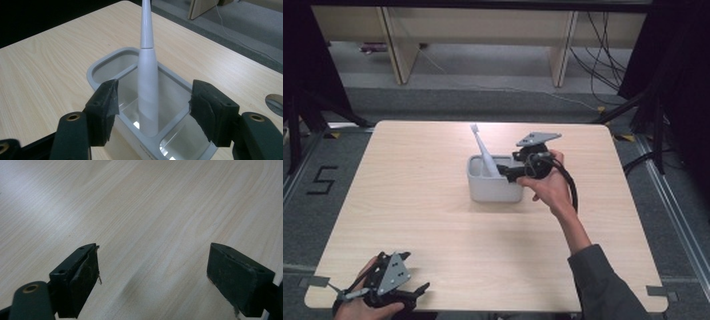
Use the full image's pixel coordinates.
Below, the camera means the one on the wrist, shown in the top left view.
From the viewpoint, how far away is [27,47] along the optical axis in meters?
0.369

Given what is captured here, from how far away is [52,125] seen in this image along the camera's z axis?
242mm

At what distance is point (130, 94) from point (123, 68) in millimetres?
37

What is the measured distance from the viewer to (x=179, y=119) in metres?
0.129

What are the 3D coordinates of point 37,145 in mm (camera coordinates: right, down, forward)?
(-43, 27, 59)

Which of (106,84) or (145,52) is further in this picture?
(145,52)

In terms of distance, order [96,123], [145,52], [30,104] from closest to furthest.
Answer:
[96,123]
[145,52]
[30,104]

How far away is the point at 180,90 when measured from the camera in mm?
162

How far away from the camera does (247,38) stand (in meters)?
1.323

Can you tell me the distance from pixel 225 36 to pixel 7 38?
1524 mm

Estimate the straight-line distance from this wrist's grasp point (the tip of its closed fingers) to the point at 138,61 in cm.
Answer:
5.6

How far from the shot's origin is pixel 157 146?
0.114 meters

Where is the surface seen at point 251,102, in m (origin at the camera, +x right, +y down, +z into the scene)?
(0.202, 0.041, 0.264)

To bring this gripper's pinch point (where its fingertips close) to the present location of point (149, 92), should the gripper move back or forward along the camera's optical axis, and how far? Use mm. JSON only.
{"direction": "forward", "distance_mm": 50}

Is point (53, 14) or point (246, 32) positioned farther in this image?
point (246, 32)

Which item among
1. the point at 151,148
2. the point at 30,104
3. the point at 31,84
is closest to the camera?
the point at 151,148

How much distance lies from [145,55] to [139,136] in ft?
0.261

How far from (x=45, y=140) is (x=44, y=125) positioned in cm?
22.4

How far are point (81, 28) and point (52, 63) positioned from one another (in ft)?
0.473

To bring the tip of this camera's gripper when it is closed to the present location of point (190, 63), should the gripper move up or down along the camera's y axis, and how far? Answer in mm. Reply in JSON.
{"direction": "up", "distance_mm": 45}

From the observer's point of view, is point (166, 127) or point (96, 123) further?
point (166, 127)

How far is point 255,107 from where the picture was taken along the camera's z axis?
0.848ft

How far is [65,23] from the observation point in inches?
17.14

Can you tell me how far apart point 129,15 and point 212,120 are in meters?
0.448

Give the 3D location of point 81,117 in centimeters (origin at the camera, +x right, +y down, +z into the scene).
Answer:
(-2.6, 1.7, 6.4)

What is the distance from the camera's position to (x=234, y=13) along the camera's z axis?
1.600 meters

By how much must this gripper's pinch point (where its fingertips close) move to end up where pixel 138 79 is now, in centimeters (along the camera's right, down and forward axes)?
(-1.2, -0.8, 5.2)
